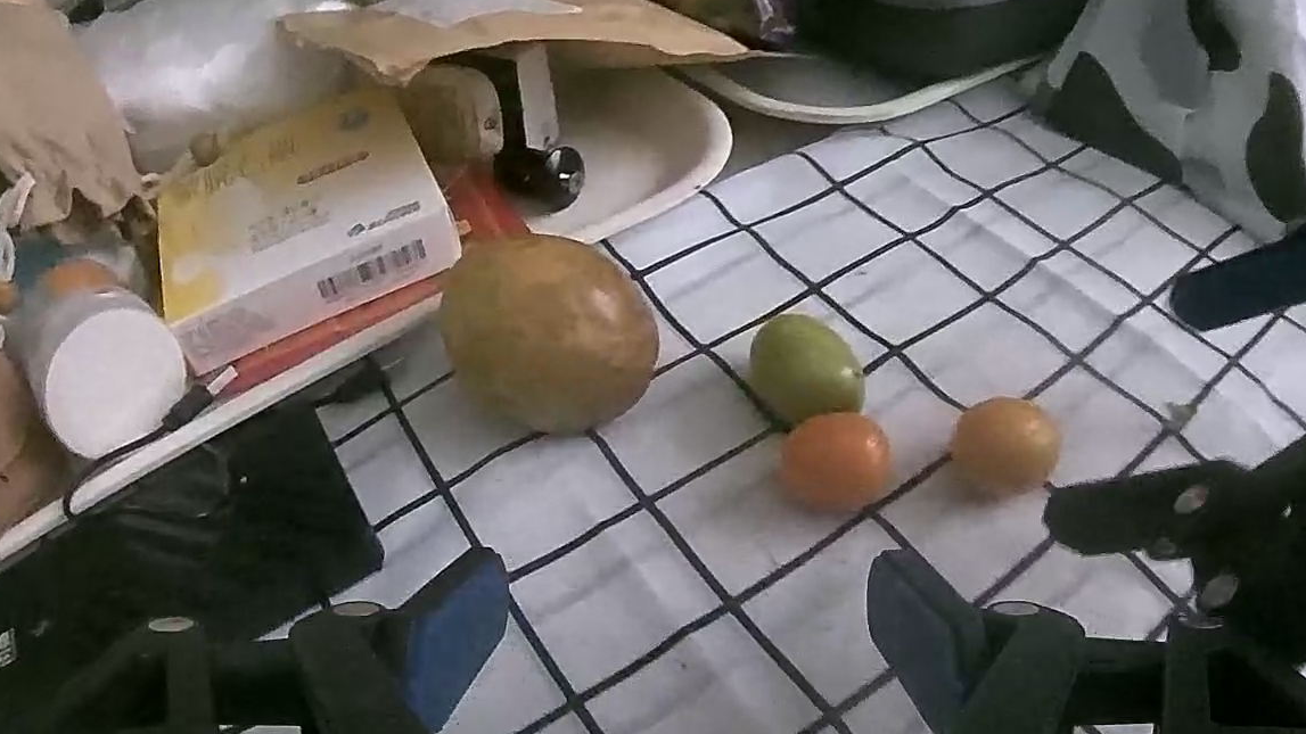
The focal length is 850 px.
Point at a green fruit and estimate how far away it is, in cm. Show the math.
Location: (806, 371)
Opposite edges: (748, 379), (852, 355)
Size in pixels = sqrt((852 - 748)**2 + (379 - 355)**2) = 107 px
True size ~ 3.0 cm
Distance = focal length * true size / size in pixels = 850 * 3.0 / 107 = 23.8 cm
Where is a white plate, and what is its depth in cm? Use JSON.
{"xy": [654, 140], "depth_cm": 34.5}
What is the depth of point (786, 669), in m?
0.195
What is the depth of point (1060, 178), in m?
0.329
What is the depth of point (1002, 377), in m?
0.255
